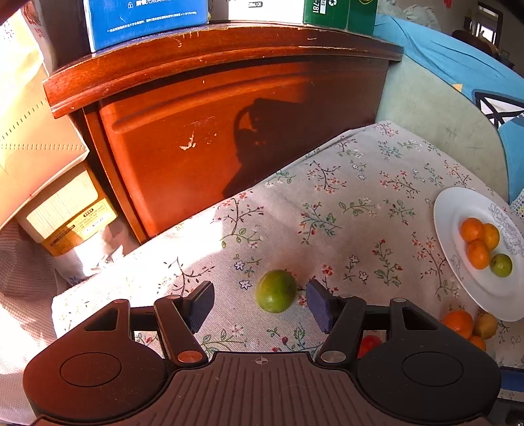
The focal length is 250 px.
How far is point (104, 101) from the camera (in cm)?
12.7
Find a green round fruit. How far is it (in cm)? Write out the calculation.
Pixel: (276, 291)
Opposite edges: (262, 309), (290, 273)
Apparent span = √((290 − 262)² + (309 − 273)²) = 46 px
Real span ≈ 3.3 cm
Depth = focal length × real span ÷ apparent span = 250 × 3.3 ÷ 46 = 17.9 cm
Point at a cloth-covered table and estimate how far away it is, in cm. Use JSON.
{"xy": [360, 196], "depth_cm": 27.0}
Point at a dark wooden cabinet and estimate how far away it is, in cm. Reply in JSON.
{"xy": [209, 138], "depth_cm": 20.7}
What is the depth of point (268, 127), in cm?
24.7
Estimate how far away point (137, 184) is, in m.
0.187
